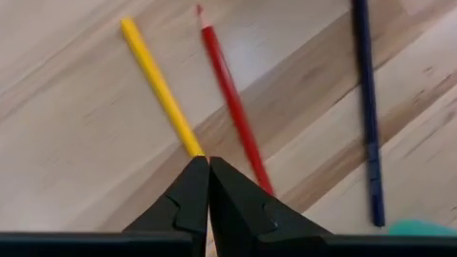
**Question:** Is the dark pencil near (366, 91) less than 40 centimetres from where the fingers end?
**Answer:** yep

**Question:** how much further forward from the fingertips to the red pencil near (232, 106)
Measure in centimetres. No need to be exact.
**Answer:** 8 centimetres forward.

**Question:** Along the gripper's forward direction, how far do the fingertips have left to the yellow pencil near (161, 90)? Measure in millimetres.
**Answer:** Approximately 75 millimetres.

